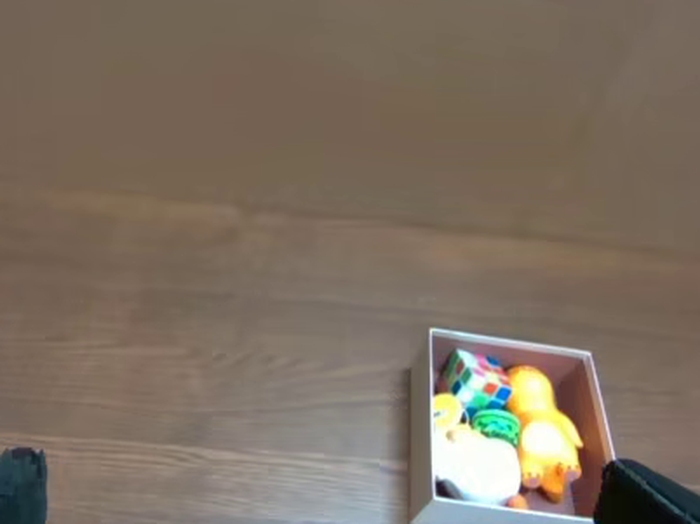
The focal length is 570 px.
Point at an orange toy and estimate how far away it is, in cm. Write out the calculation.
Position in the image: (545, 451)
Edges: (533, 368), (560, 500)
Apparent span = sqrt((560 - 533)**2 + (500 - 368)**2) = 135 px
Actual span ~ 14.3 cm
Depth = focal length * actual span / apparent span = 570 * 14.3 / 135 = 60.4 cm
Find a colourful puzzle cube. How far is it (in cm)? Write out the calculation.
Position in the image: (472, 378)
Edges: (452, 353), (500, 408)
Apparent span = sqrt((500 - 452)**2 + (408 - 353)**2) = 73 px
Actual span ~ 7.9 cm
Depth = focal length * actual span / apparent span = 570 * 7.9 / 73 = 61.7 cm
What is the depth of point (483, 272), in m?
0.83
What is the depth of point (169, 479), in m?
0.59
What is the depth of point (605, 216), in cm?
84.8
